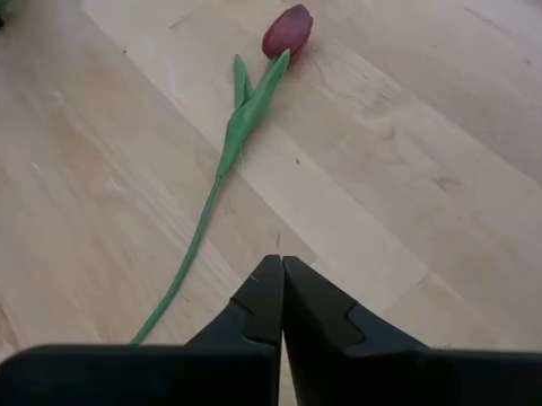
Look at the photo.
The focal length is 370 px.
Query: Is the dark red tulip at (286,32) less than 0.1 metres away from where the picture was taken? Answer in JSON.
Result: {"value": false}
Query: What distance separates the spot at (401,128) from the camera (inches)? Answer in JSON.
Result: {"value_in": 10.7}
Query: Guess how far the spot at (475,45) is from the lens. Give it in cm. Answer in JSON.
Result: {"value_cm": 29.6}
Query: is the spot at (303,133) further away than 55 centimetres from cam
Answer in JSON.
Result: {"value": false}
